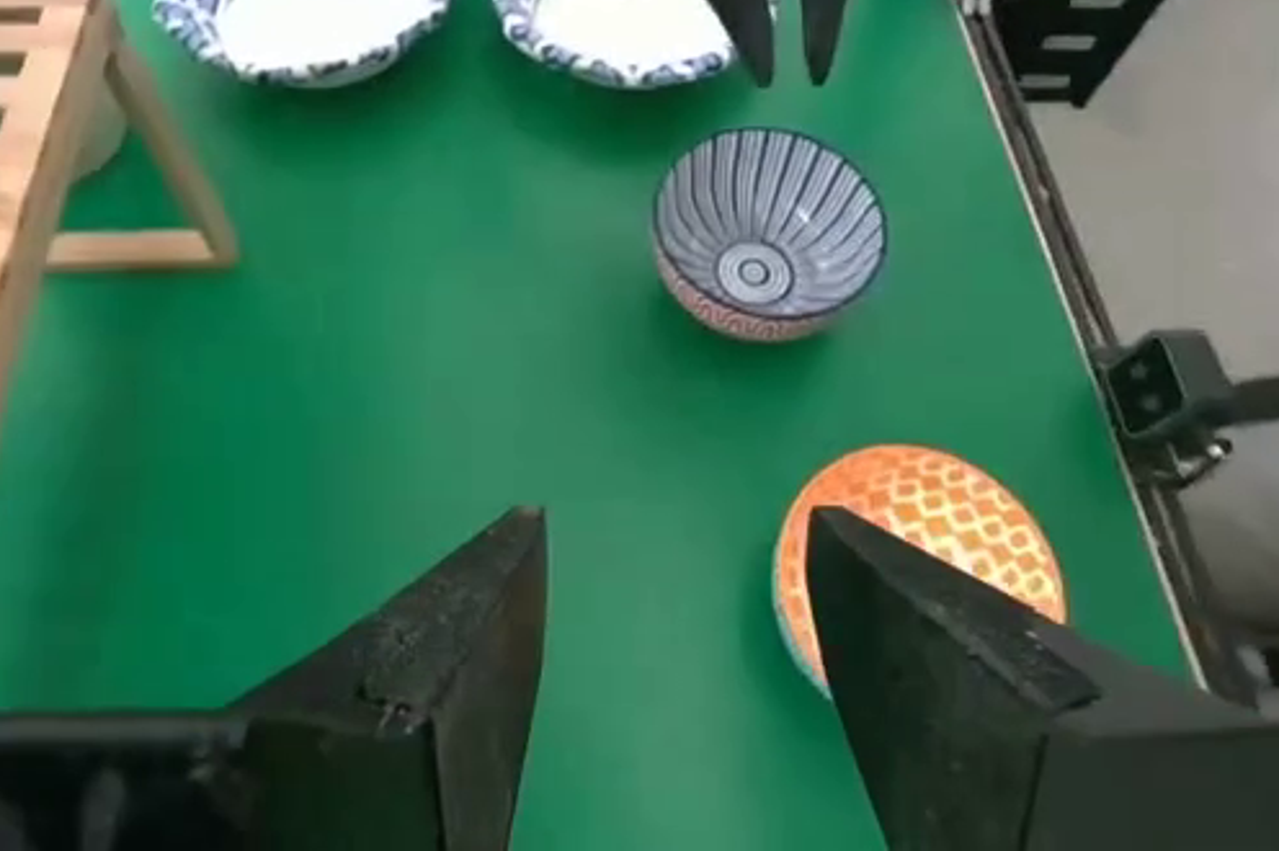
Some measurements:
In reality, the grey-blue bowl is 11.7 centimetres wide.
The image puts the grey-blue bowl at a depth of 46.9 centimetres.
